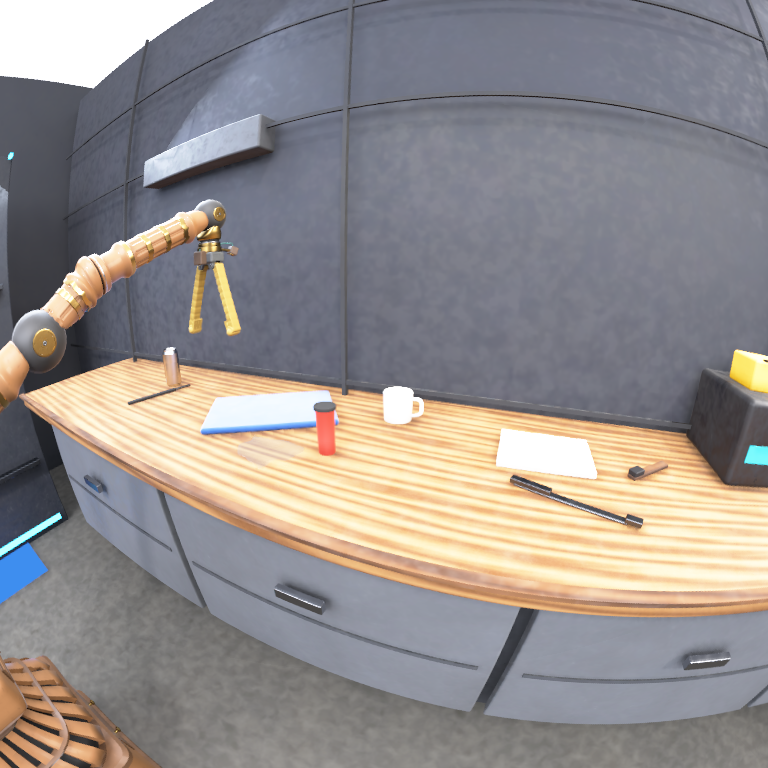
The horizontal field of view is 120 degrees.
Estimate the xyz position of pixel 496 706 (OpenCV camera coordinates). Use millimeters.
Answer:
(333, 953, 754)

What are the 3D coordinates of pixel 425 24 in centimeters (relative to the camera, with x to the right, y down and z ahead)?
(15.0, -129.6, 86.6)

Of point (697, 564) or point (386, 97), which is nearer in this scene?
point (697, 564)

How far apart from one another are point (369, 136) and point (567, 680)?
1753 millimetres

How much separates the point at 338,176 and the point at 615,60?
1.09 metres

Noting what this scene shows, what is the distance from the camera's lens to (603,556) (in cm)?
53.1

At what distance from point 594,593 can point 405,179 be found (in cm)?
122.9

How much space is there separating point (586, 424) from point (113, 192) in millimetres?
2743

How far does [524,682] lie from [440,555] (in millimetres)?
563

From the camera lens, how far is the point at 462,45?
2.826 ft

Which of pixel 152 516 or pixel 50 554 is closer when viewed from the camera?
pixel 152 516

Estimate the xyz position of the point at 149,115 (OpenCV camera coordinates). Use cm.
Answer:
(-132.2, -151.3, 137.7)

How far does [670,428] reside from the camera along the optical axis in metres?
1.00

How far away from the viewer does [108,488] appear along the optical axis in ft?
3.79

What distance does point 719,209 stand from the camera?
734 millimetres

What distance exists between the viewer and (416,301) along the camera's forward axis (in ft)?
3.97

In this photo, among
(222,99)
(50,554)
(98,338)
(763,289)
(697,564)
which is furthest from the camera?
(98,338)

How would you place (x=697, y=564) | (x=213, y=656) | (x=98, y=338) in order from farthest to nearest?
1. (x=98, y=338)
2. (x=213, y=656)
3. (x=697, y=564)

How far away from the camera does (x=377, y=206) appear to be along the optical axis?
1155mm

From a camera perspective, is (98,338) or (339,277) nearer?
(339,277)

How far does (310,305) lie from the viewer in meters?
1.36

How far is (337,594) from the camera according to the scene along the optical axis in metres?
0.79

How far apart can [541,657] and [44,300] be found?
3.51 metres
